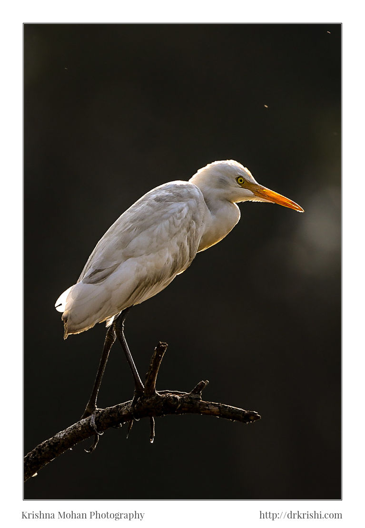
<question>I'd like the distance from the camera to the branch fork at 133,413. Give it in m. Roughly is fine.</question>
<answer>About 0.80 m</answer>
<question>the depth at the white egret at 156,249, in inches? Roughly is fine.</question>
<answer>About 35 in</answer>
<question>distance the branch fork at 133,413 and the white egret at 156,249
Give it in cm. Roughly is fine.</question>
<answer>About 19 cm</answer>
